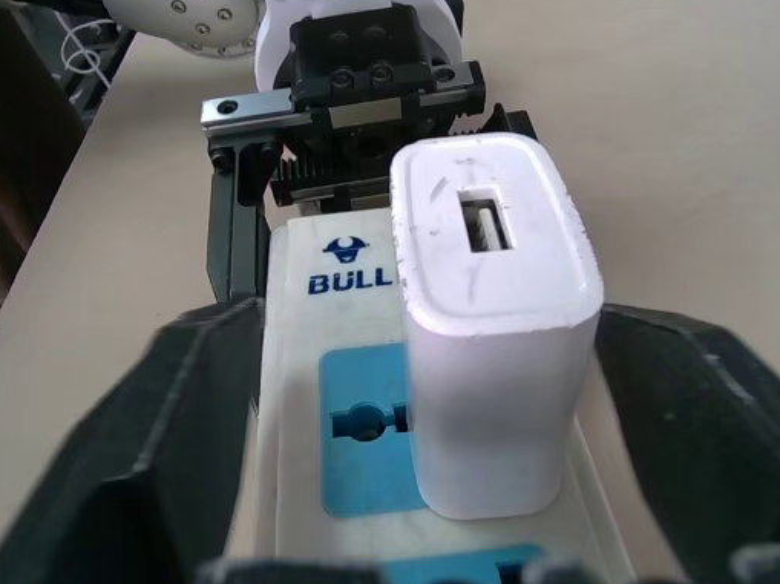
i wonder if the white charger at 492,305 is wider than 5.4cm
Nope.
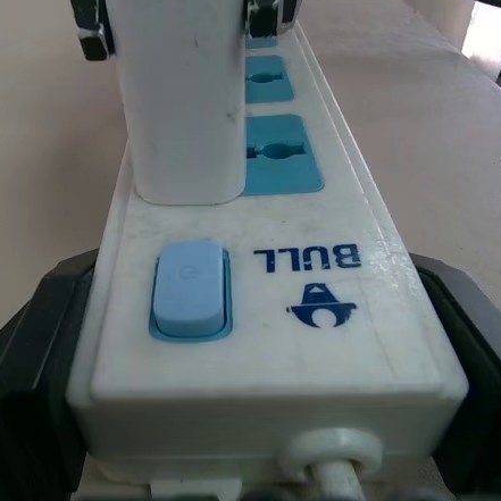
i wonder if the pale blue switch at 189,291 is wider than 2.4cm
Nope.
